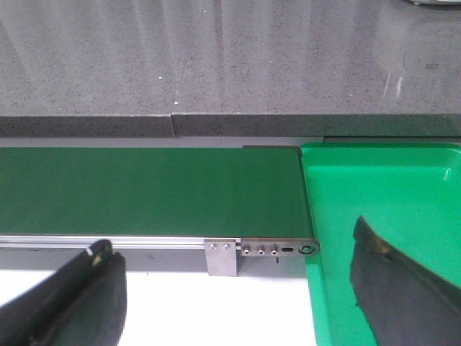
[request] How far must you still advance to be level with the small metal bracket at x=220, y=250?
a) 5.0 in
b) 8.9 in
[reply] b
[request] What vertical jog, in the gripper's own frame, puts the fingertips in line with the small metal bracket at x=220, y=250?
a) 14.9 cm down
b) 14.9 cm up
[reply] a
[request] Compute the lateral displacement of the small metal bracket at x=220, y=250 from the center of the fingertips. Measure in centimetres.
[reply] 1.3 cm left
